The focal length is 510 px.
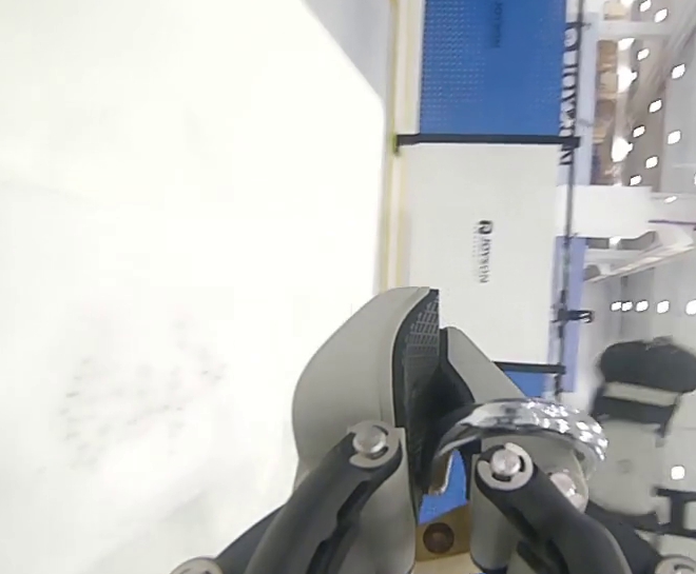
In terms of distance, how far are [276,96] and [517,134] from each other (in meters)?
3.157

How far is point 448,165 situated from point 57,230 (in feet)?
11.095

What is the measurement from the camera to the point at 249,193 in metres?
0.437

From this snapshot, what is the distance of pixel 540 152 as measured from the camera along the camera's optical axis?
3.218m

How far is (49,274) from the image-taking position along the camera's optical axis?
0.886 ft

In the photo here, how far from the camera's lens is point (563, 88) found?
3158 millimetres

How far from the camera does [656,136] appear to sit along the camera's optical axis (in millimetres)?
7135

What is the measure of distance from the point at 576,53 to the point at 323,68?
3.232 metres

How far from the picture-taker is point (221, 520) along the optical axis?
0.436 m

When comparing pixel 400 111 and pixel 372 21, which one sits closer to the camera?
pixel 372 21

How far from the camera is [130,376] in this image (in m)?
0.323

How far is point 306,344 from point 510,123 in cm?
315.3

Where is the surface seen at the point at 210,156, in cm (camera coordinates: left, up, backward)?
(9.4, 9.0, -38.5)

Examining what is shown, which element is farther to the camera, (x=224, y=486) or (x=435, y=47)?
(x=435, y=47)

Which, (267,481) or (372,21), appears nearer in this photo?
(267,481)

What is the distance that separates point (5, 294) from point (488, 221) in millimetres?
3329

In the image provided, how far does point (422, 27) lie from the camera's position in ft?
11.381

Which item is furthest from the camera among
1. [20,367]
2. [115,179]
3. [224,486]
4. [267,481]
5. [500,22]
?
[500,22]

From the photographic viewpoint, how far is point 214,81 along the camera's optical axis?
0.384 metres

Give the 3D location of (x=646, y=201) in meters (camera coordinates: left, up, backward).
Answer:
(-4.111, 1.236, -6.484)

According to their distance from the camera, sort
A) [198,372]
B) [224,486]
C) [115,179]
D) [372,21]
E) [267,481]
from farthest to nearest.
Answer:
[372,21]
[267,481]
[224,486]
[198,372]
[115,179]

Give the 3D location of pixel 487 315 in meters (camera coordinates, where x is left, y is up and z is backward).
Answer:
(-0.953, -0.189, -3.384)

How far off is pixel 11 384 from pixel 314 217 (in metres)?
0.352
